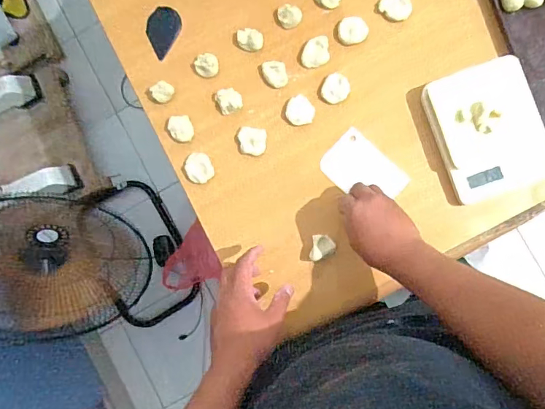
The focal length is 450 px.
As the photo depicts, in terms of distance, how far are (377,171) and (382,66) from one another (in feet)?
0.492

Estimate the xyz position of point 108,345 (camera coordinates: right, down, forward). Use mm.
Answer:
(-494, 428, 1398)

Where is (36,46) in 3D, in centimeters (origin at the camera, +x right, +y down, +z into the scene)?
(-82.5, -55.5, 163.9)

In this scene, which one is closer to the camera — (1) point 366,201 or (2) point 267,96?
(1) point 366,201

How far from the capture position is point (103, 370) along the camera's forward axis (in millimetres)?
1383

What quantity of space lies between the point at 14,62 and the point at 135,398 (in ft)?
3.947

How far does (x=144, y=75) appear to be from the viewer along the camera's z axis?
0.687 meters

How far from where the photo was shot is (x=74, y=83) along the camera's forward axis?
1624 mm

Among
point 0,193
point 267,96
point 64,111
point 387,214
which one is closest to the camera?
point 387,214

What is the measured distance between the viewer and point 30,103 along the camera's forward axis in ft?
5.153

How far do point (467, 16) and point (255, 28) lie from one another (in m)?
0.304

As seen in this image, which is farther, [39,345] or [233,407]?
[39,345]

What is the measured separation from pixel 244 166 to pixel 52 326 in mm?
884

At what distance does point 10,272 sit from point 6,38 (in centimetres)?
88.8

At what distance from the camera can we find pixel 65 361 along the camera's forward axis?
4.006 feet

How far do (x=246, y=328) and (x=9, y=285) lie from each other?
2.939 ft

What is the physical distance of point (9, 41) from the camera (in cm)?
160.4

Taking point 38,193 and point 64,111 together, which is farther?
point 64,111

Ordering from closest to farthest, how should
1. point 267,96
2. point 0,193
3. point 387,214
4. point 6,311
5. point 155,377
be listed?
point 387,214 < point 267,96 < point 6,311 < point 0,193 < point 155,377

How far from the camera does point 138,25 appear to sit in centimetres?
70.8

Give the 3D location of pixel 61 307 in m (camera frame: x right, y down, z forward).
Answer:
(-0.575, 0.283, 1.276)

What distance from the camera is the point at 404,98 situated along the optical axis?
24.52 inches

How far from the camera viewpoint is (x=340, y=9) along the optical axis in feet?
2.123
